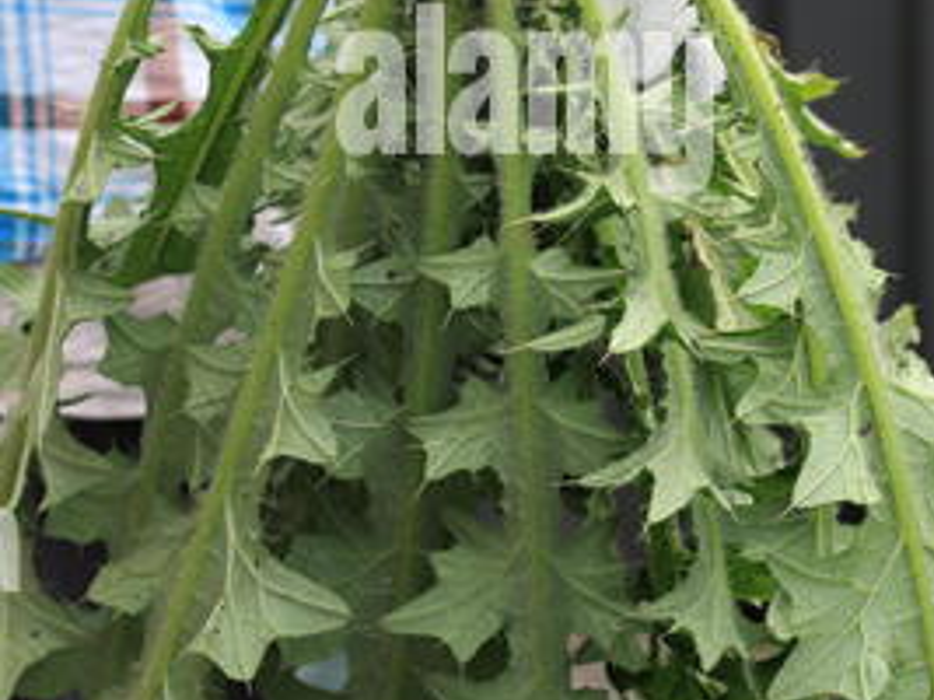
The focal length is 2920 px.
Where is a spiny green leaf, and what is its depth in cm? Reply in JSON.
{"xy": [260, 603], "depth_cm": 75.1}
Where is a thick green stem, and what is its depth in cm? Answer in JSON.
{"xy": [809, 225], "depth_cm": 75.4}
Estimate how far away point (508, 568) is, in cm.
77.5
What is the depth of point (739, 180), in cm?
81.0
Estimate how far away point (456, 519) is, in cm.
78.6
